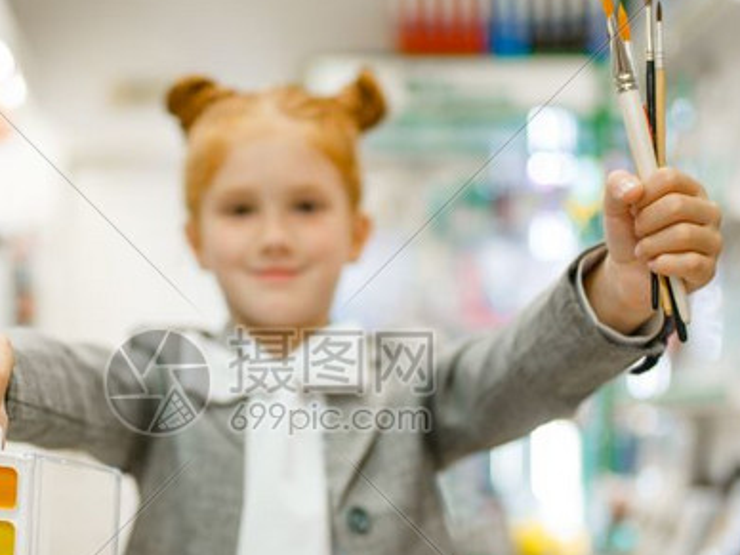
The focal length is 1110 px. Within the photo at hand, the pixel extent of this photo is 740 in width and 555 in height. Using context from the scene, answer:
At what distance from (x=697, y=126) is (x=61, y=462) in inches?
74.9

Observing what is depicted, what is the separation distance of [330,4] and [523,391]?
12.1 feet

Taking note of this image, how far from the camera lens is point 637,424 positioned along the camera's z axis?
4.37 meters

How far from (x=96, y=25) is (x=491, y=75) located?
142 cm

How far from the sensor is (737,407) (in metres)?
2.16

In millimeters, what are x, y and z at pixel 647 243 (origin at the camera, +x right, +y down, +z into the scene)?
(185, -22, 771)

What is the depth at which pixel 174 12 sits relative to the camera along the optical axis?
3.80m

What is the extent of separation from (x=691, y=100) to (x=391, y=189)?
139 centimetres

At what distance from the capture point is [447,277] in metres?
3.55

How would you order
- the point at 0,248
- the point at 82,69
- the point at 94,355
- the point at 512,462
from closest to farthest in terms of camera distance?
the point at 94,355 < the point at 0,248 < the point at 82,69 < the point at 512,462

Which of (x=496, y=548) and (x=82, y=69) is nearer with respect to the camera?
(x=82, y=69)

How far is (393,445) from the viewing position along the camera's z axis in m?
1.01

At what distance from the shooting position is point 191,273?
1.01 metres

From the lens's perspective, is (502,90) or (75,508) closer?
(75,508)

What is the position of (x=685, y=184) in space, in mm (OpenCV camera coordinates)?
(207, -60, 766)

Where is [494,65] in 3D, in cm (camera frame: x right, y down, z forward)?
(44, -76, 418)

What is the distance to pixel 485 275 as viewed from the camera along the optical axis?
12.7ft

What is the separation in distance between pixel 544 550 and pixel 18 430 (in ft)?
10.6

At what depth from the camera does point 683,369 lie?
2.44 meters

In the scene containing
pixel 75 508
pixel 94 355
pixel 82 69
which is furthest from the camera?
pixel 82 69

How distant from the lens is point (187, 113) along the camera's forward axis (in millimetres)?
1073

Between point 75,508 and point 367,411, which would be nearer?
point 75,508

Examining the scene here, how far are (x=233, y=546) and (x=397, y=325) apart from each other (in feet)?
0.87
